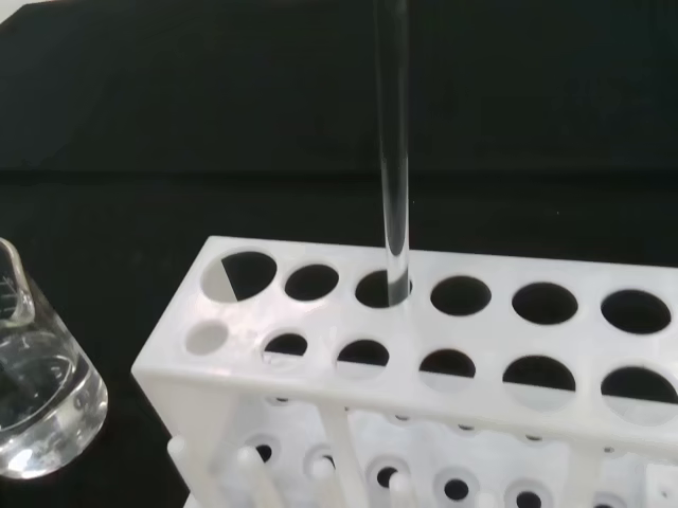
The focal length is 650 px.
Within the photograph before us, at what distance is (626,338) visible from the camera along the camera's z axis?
20.7cm

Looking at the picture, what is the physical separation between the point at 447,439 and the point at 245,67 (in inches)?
16.32

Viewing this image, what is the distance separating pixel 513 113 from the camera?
46.6 cm

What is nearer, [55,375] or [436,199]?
[55,375]

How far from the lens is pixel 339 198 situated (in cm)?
42.8

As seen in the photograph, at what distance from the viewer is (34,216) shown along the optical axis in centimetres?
46.6

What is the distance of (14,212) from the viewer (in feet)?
1.55

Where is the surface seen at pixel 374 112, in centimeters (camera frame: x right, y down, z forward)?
(2.5, -11.0, 49.7)

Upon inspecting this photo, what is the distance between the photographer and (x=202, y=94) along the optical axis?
0.56 m

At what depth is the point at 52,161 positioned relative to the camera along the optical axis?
1.699ft

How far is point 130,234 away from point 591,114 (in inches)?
12.77

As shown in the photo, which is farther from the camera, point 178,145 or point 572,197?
point 178,145

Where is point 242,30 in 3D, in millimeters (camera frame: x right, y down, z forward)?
(-99, -223, 643)

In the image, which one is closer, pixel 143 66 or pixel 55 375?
pixel 55 375

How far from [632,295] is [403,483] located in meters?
0.10

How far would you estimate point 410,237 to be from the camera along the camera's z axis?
390mm

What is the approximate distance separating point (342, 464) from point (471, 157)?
10.22 inches

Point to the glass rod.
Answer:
[392,148]
